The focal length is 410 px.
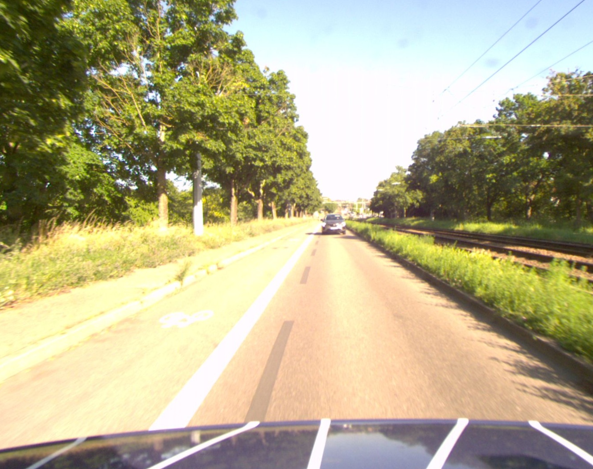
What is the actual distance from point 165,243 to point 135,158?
7.56 meters

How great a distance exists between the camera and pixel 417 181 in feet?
201

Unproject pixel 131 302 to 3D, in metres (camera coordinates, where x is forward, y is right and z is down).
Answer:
(7.98, -3.06, 1.26)

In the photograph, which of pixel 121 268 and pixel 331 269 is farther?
pixel 331 269

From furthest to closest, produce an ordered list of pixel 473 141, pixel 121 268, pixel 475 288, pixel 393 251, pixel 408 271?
pixel 473 141
pixel 393 251
pixel 408 271
pixel 121 268
pixel 475 288

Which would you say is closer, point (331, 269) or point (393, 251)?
point (331, 269)

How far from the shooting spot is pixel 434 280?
28.3 feet

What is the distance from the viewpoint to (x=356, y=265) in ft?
41.8

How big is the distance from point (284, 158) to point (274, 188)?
22240 millimetres

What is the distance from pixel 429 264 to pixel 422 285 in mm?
838

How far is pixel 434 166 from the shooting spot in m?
55.5

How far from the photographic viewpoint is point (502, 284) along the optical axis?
665cm

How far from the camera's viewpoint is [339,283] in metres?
9.60

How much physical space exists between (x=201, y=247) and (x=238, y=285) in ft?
20.4

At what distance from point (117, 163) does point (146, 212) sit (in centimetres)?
4627

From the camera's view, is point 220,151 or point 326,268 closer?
point 326,268

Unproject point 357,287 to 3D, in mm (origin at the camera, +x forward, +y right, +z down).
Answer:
(9024, 1408, 1172)

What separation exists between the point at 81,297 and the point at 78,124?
356cm

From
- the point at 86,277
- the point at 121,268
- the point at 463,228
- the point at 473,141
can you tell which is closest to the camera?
the point at 86,277

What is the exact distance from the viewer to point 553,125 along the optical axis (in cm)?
2917

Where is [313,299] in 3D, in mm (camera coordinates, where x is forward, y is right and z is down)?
(7899, 361, 1241)

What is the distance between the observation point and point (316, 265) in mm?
12959

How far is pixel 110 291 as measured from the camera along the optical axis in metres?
8.98
